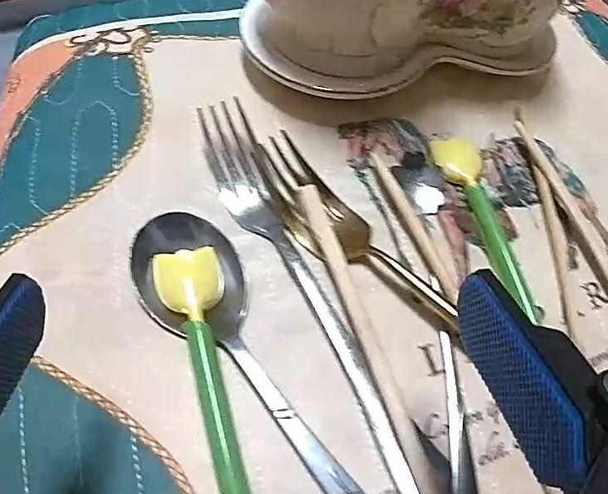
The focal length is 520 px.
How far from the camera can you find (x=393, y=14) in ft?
0.638

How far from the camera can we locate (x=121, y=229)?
0.655 feet

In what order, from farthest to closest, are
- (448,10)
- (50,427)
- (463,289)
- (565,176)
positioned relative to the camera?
(565,176) → (448,10) → (50,427) → (463,289)

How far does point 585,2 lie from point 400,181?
259 mm

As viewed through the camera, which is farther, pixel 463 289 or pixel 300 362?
pixel 300 362

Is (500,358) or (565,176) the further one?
(565,176)

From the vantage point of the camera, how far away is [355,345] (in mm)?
186

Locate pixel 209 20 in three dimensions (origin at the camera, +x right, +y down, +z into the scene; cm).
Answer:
(-5.4, -12.9, 27.0)

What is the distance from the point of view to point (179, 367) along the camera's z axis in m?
0.175

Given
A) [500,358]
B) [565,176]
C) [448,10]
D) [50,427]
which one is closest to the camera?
[500,358]

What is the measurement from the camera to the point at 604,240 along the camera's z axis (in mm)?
217

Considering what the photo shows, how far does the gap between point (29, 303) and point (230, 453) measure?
0.290 feet

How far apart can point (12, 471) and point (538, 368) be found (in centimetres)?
15.8

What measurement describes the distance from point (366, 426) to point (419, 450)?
0.069ft

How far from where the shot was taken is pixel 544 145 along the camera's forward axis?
24.5 cm

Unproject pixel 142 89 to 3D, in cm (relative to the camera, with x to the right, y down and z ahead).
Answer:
(-8.0, -7.6, 23.6)

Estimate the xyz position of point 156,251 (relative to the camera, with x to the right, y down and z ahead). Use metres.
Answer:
(-0.055, 0.003, 0.189)

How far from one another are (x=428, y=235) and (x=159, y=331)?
11.4 cm

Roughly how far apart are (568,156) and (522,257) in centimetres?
7.4

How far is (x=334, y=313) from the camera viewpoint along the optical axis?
191 millimetres

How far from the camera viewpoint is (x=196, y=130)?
229 mm

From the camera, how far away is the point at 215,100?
9.44 inches

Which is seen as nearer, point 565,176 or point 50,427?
point 50,427
